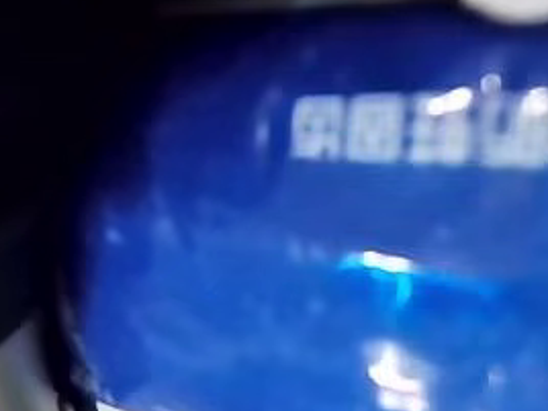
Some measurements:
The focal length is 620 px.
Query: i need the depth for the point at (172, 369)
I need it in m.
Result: 0.072
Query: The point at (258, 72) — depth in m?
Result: 0.066
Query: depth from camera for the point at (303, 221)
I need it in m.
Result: 0.062
